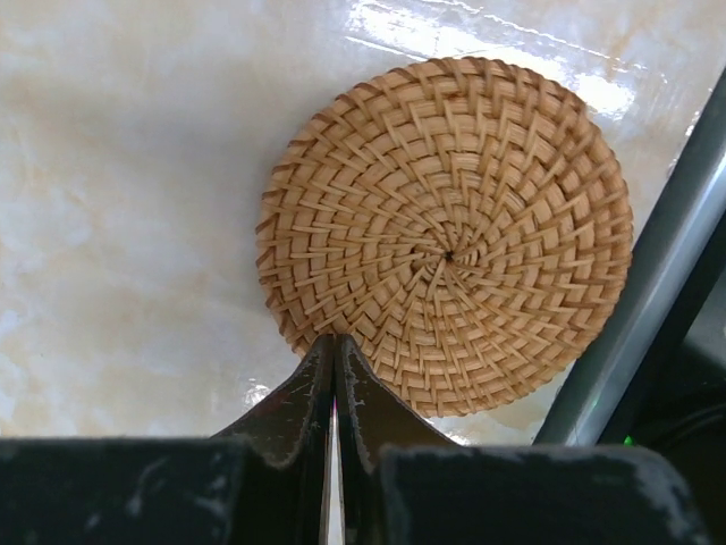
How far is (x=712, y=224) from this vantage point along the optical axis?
0.481ft

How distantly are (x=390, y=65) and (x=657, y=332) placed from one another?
0.12m

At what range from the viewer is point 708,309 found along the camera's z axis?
5.75 inches

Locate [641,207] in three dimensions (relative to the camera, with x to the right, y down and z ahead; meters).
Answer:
(0.081, -0.019, 0.145)

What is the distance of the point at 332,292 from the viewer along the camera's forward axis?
14.5 cm

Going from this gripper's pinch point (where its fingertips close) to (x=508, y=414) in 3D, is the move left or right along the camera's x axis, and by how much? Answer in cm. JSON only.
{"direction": "right", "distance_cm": 5.7}

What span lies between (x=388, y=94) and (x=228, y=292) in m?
0.08

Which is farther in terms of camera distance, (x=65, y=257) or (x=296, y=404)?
(x=65, y=257)

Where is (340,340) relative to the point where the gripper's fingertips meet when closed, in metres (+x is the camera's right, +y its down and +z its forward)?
(0.002, -0.003, -0.013)

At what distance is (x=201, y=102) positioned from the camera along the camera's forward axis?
0.14 meters

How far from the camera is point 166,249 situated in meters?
0.15

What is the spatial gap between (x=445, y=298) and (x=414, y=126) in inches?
1.94

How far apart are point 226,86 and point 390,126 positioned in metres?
0.05

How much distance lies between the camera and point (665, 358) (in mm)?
152

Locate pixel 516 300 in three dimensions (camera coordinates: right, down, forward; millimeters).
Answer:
(45, 8, 145)

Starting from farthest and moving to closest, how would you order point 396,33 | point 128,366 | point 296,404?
1. point 128,366
2. point 396,33
3. point 296,404

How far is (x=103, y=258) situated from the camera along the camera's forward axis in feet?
0.49

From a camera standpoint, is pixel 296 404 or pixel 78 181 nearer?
pixel 296 404

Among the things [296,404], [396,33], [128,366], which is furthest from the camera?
[128,366]

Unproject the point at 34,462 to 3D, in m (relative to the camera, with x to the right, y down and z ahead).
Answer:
(-0.022, 0.013, 0.031)

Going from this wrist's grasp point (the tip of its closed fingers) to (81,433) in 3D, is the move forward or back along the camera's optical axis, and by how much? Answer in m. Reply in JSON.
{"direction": "forward", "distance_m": 0.020}

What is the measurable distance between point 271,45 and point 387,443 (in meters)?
0.11

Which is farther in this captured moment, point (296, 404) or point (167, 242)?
point (167, 242)

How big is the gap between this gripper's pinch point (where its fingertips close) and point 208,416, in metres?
0.06

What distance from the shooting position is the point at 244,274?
0.495ft

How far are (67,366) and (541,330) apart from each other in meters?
0.15

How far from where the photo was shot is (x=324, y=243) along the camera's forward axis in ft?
0.46
